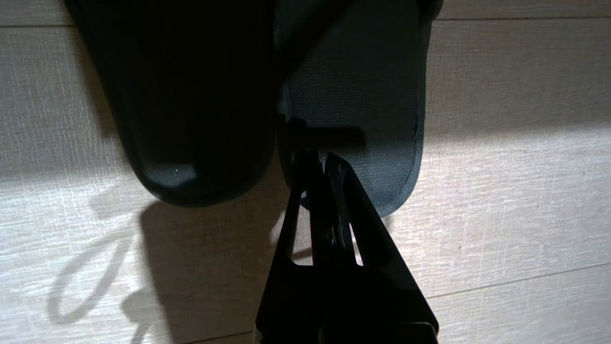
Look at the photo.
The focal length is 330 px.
In the real scene, the slippers at 254,91 and the floor at 508,194 are separated by 20.3 cm, point to point.
The image puts the floor at 508,194 at a depth of 24.9 cm.
Point 541,288 is farther from the camera than point 242,330 by 6.5 cm.
Point 575,270 and point 330,46 are 29.6 cm apart.
The range from the camera to the slippers at 254,91 is 16.2 cm.
The distance from the camera to point 355,17 is 15.9 cm.
The distance from the camera to point 330,46 is 16.0 cm.
